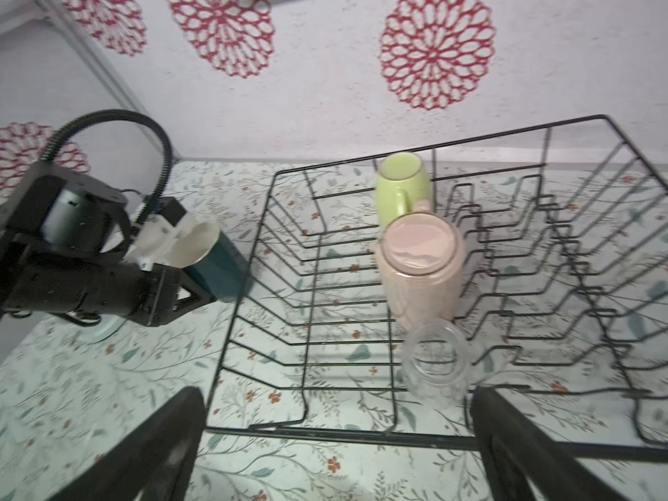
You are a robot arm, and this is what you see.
**How far ahead of your fingertips is the tall pale pink mug located at <420, 268>, counting only the way the gripper faces (inches)? Roughly is fine.**
Around 6 inches

**How far ahead of your fingertips is the yellow-green mug located at <401, 191>, counting only the way the gripper faces (inches)? Roughly is fine.**
Around 11 inches

**How far ahead of your fingertips is the dark teal mug located at <219, 268>, counting only the way the gripper faces (inches)? Roughly is fine.**
Around 11 inches

**Identify whether the dark teal mug located at <219, 268> is left or right of the gripper in the image.**
Left

**Is the closest approach of the TCP's axis to the yellow-green mug located at <401, 191> within 1.5 inches? Yes or no?**
No

